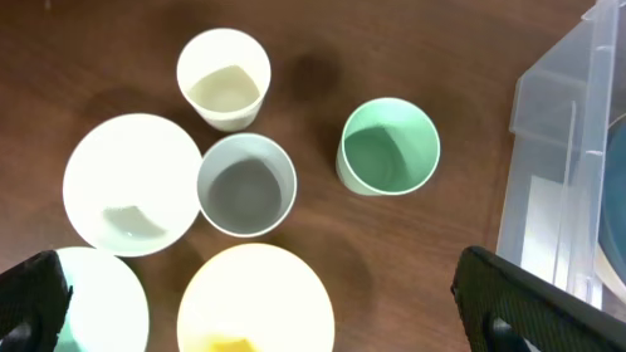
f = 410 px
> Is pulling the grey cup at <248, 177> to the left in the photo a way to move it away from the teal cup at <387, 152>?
yes
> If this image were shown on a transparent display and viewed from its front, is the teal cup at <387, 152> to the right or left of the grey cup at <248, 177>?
right
